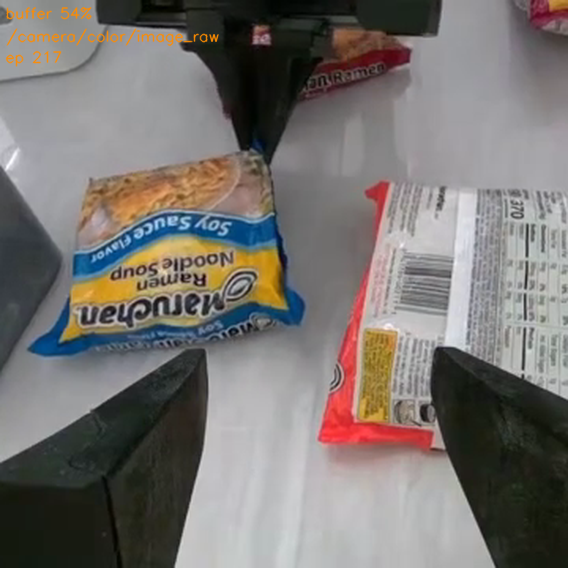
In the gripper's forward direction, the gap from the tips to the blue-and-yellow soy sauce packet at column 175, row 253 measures 6.3 in.
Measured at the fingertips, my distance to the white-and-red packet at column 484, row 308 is 5.1 in.
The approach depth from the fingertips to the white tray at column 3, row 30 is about 14.1 in.
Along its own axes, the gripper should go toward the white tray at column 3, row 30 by 9.1 in left and 4.4 in up.
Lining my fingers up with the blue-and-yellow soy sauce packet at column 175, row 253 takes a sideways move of 2.5 in left.
